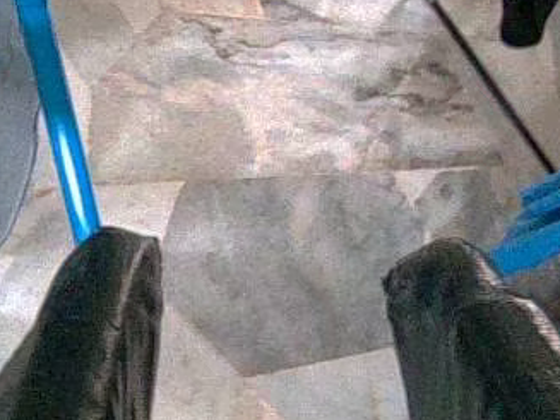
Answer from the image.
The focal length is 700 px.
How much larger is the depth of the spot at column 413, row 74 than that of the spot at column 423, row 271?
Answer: about 124.8 centimetres
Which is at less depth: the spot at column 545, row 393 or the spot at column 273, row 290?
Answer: the spot at column 545, row 393
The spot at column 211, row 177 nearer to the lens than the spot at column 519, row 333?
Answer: no
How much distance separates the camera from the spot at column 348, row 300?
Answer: about 105.4 centimetres
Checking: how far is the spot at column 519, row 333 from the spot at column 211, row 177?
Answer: about 96.5 centimetres
